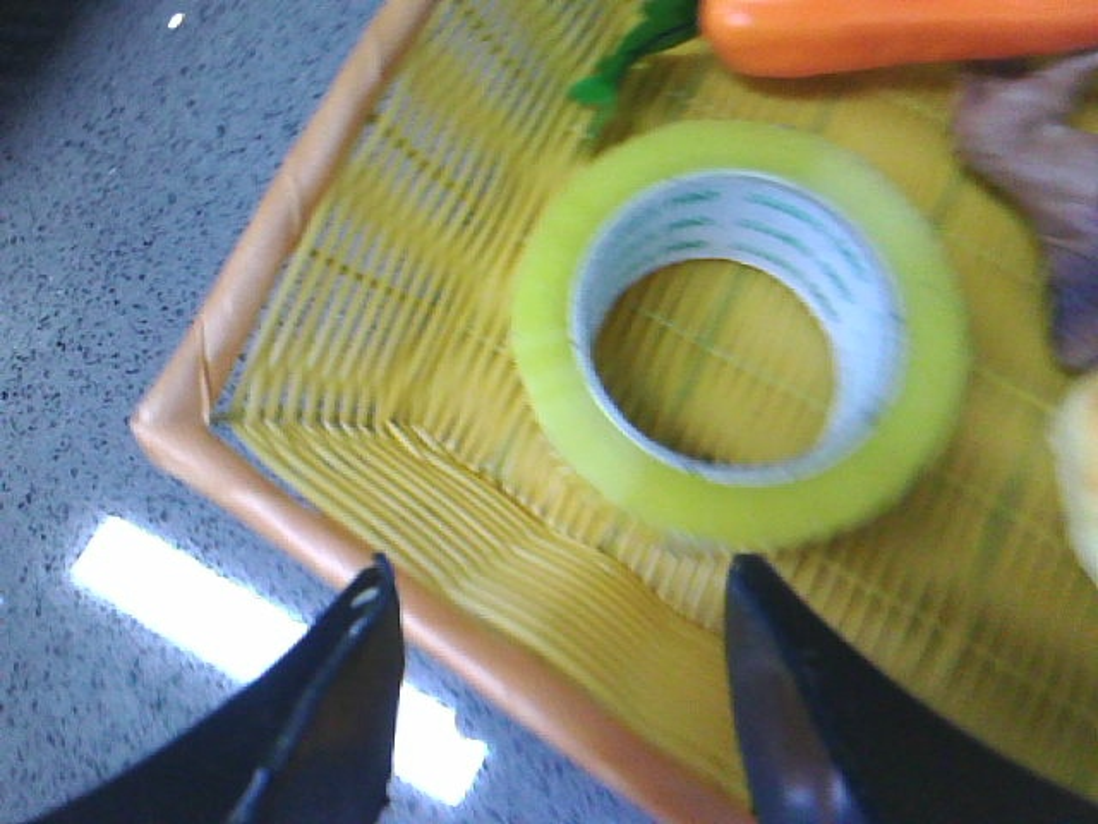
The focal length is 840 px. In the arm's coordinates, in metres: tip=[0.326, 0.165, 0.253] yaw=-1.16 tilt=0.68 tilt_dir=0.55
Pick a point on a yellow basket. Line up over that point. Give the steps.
Yellow basket: at (361, 296)
Going straight down, the gripper lands at: (599, 639)
Gap right in the picture ~ -0.065 m
Gap up in the picture ~ 0.097 m
Picture right, in the arm's axes = (cos(yaw), sin(yaw)) = (cos(-1.16), sin(-1.16)) = (0.399, -0.917)
Picture up, in the arm's axes = (-sin(yaw), cos(yaw)) = (0.917, 0.399)
Move = gap right * picture right + gap up * picture up = -0.065 * (0.399, -0.917) + 0.097 * (0.917, 0.399) = (0.063, 0.098) m
Target = tip + move = (0.326, 0.165) + (0.063, 0.098) = (0.389, 0.263) m
Length of the move = sqrt(0.063**2 + 0.098**2) = 0.117 m
Lined up before the move (within 0.02 m)? 0.117 >= 0.02, so no
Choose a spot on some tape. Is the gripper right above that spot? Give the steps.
Tape: at (772, 198)
Going straight down, the gripper lands at: (599, 639)
Gap right in the picture ~ 0.052 m
Gap up in the picture ~ 0.112 m
Picture right, in the arm's axes = (cos(yaw), sin(yaw)) = (cos(-1.16), sin(-1.16)) = (0.399, -0.917)
Picture up, in the arm's axes = (-sin(yaw), cos(yaw)) = (0.917, 0.399)
Move = gap right * picture right + gap up * picture up = 0.052 * (0.399, -0.917) + 0.112 * (0.917, 0.399) = (0.123, -0.003) m
Target = tip + move = (0.326, 0.165) + (0.123, -0.003) = (0.449, 0.162) m
Length of the move = sqrt(0.123**2 + (-0.003)**2) = 0.123 m
Lined up (within 0.02 m)? 0.123 >= 0.02, so no
